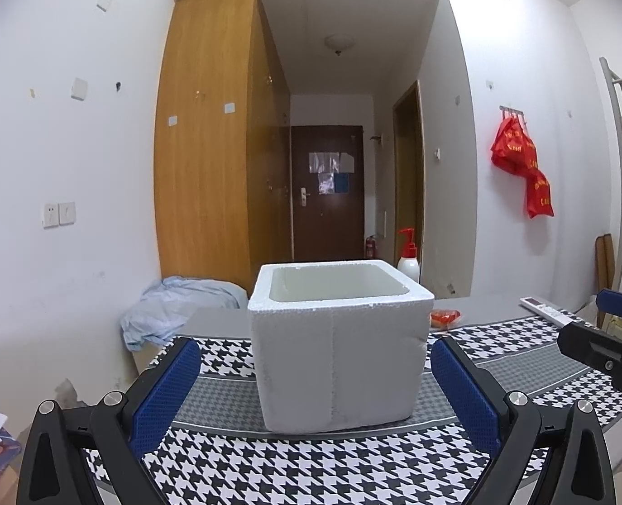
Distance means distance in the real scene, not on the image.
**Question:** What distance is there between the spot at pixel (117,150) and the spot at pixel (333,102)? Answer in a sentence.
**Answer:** It's about 338.8 cm.

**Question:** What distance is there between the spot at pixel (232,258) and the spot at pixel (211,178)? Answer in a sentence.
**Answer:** It's about 46.1 cm.

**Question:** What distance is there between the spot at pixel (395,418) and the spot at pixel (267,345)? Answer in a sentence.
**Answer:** It's about 17.9 cm.

